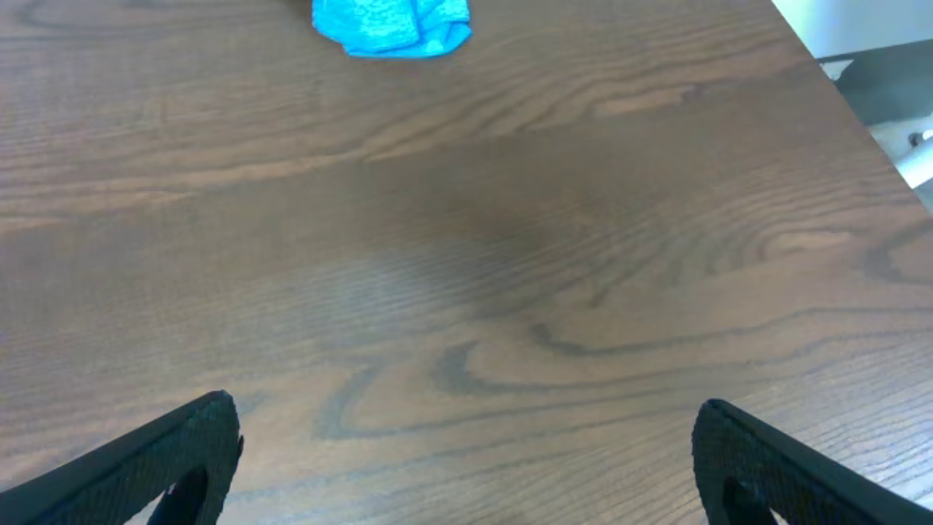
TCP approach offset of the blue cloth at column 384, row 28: 423 mm
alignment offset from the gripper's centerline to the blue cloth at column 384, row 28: left 77 mm, then up 86 mm
